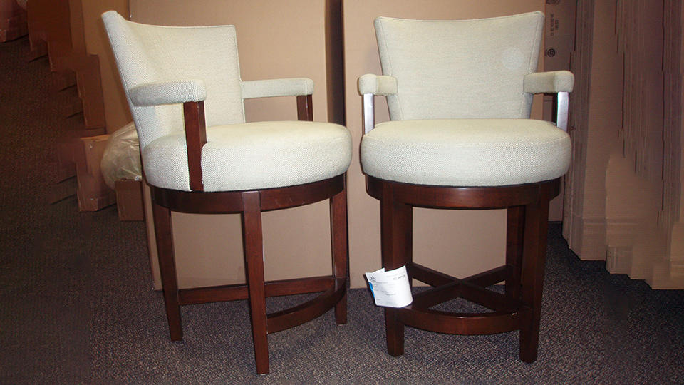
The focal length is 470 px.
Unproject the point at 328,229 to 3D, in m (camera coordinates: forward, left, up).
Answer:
(1.81, 0.05, -0.14)

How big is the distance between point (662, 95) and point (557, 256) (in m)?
0.76

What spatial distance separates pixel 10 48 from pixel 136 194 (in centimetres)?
130

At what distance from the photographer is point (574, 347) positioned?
4.40 feet

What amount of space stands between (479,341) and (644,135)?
1.06m

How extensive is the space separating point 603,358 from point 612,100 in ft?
3.77

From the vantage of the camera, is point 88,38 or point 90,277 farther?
point 88,38

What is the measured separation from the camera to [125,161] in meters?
2.80

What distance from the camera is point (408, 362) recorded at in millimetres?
1309

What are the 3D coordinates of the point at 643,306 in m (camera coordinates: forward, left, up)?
(1.57, -1.01, -0.38)

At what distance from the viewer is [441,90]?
5.01 feet

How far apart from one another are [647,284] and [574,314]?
428mm

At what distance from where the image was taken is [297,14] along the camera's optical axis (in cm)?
164

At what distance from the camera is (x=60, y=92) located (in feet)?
10.6

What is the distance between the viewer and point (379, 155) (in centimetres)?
116

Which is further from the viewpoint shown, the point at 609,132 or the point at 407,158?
the point at 609,132

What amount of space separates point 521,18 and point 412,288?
103 centimetres

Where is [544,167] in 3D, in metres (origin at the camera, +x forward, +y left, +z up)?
(1.08, -0.47, 0.06)

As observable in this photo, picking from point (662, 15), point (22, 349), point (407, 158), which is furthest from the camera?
point (662, 15)

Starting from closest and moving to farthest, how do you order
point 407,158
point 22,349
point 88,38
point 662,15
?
point 407,158 → point 22,349 → point 662,15 → point 88,38

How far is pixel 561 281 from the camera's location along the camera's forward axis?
5.91ft

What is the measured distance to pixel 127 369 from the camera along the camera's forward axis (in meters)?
1.31

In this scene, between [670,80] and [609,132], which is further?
[609,132]
